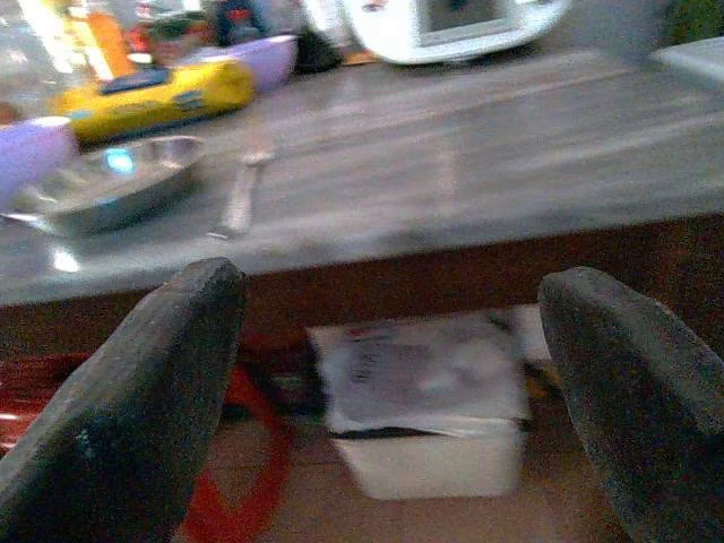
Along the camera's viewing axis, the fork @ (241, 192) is 38.9cm out.
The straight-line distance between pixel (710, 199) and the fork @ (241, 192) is 32.6cm.
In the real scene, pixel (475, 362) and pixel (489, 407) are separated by 9.1cm, point to point.
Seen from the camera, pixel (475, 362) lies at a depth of 79.0cm.
